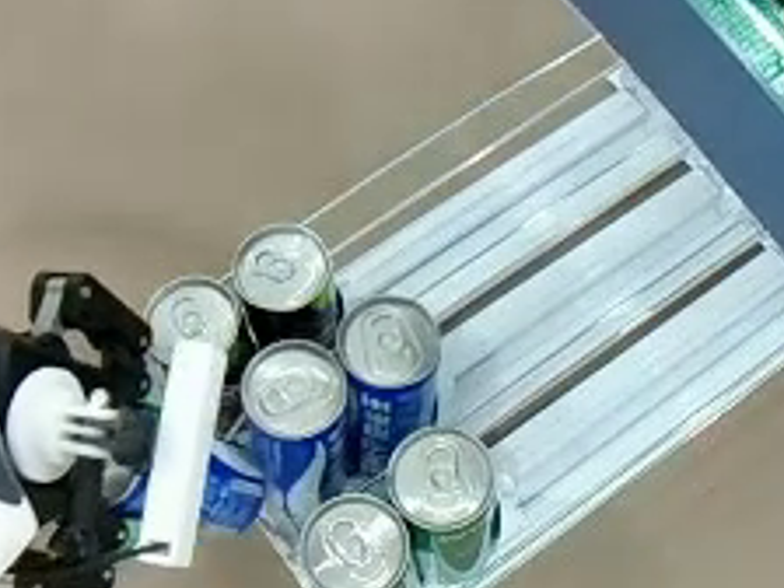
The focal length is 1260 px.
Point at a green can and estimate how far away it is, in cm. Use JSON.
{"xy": [446, 470], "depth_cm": 59.3}
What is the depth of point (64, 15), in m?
0.846
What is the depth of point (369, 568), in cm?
57.4
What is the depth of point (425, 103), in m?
0.835
